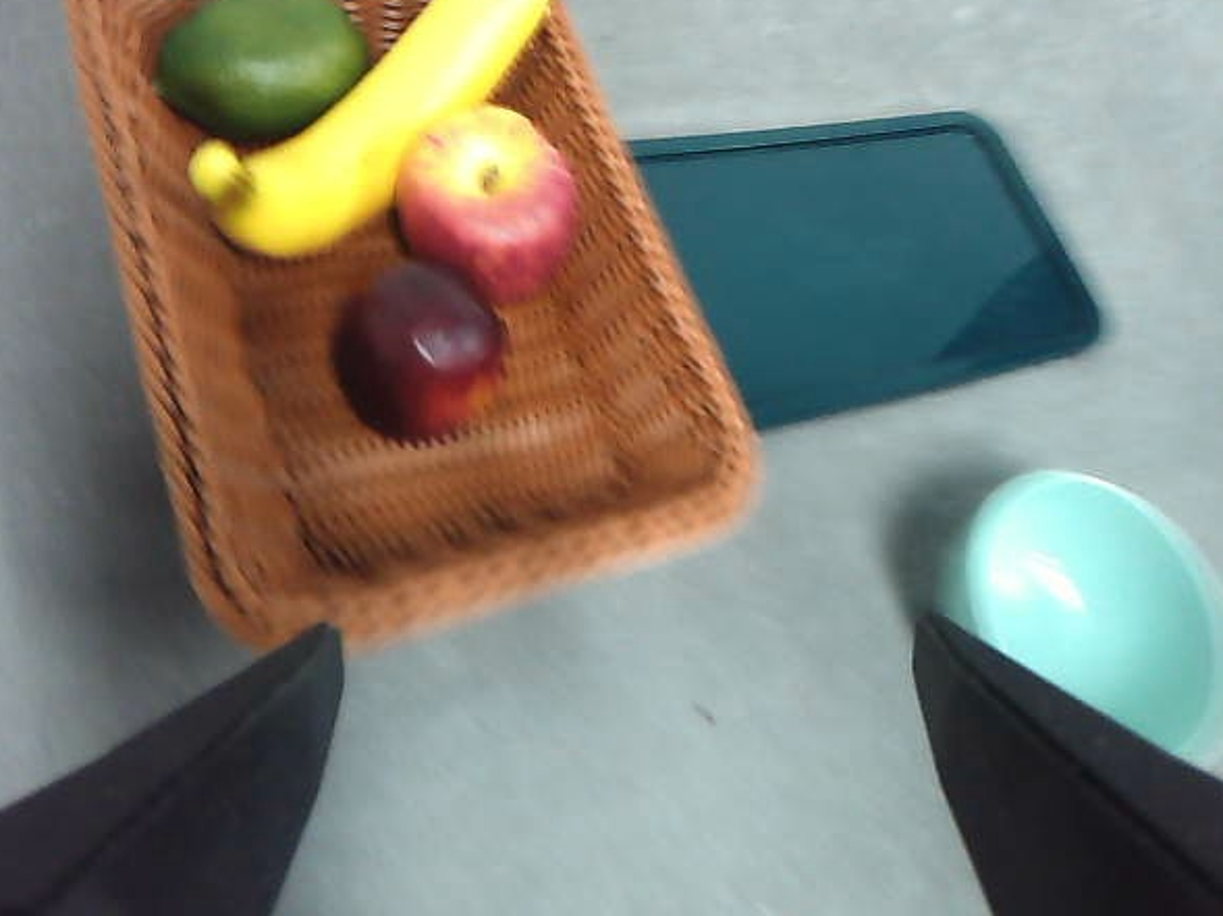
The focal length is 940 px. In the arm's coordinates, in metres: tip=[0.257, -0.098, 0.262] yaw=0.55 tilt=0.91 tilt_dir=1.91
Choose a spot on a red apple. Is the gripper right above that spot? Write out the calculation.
Red apple: at (484, 194)
Spot straight below the gripper: (460, 844)
Gap right in the picture: about -0.018 m (measured in the arm's xy plane; from this camera angle, the point appears right of the landing spot)
Gap up in the picture: about 0.214 m
Picture right, in the arm's axes = (cos(yaw), sin(yaw)) = (cos(0.55), sin(0.55)) = (0.853, 0.523)
Picture up, in the arm's axes = (-sin(yaw), cos(yaw)) = (-0.523, 0.853)
Move = gap right * picture right + gap up * picture up = -0.018 * (0.853, 0.523) + 0.214 * (-0.523, 0.853) = (-0.127, 0.173) m
Target = tip + move = (0.257, -0.098) + (-0.127, 0.173) = (0.130, 0.075) m
Distance to move = sqrt((-0.127)^2 + 0.173^2) = 0.215 m
Lined up (within 0.02 m)? 0.215 >= 0.02, so no
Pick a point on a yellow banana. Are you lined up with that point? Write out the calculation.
Yellow banana: at (287, 200)
Spot straight below the gripper: (460, 844)
Gap right in the picture: about -0.086 m
Gap up in the picture: about 0.200 m
Picture right, in the arm's axes = (cos(yaw), sin(yaw)) = (cos(0.55), sin(0.55)) = (0.853, 0.523)
Picture up, in the arm's axes = (-sin(yaw), cos(yaw)) = (-0.523, 0.853)
Move = gap right * picture right + gap up * picture up = -0.086 * (0.853, 0.523) + 0.200 * (-0.523, 0.853) = (-0.178, 0.126) m
Target = tip + move = (0.257, -0.098) + (-0.178, 0.126) = (0.079, 0.028) m
Distance to move = sqrt((-0.178)^2 + 0.126^2) = 0.218 m
Lined up (within 0.02 m)? 0.218 >= 0.02, so no
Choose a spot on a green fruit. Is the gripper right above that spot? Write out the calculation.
Green fruit: at (264, 59)
Spot straight below the gripper: (460, 844)
Gap right in the picture: about -0.107 m
Gap up in the picture: about 0.268 m
Picture right, in the arm's axes = (cos(yaw), sin(yaw)) = (cos(0.55), sin(0.55)) = (0.853, 0.523)
Picture up, in the arm's axes = (-sin(yaw), cos(yaw)) = (-0.523, 0.853)
Move = gap right * picture right + gap up * picture up = -0.107 * (0.853, 0.523) + 0.268 * (-0.523, 0.853) = (-0.231, 0.173) m
Target = tip + move = (0.257, -0.098) + (-0.231, 0.173) = (0.026, 0.075) m
Distance to move = sqrt((-0.231)^2 + 0.173^2) = 0.289 m
Lined up (within 0.02 m)? 0.289 >= 0.02, so no
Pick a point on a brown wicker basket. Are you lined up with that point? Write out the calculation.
Brown wicker basket: at (613, 443)
Spot straight below the gripper: (460, 844)
Gap right in the picture: about 0.048 m
Gap up in the picture: about 0.153 m
Picture right, in the arm's axes = (cos(yaw), sin(yaw)) = (cos(0.55), sin(0.55)) = (0.853, 0.523)
Picture up, in the arm's axes = (-sin(yaw), cos(yaw)) = (-0.523, 0.853)
Move = gap right * picture right + gap up * picture up = 0.048 * (0.853, 0.523) + 0.153 * (-0.523, 0.853) = (-0.039, 0.156) m
Target = tip + move = (0.257, -0.098) + (-0.039, 0.156) = (0.218, 0.058) m
Distance to move = sqrt((-0.039)^2 + 0.156^2) = 0.161 m
Lined up (within 0.02 m)? 0.161 >= 0.02, so no
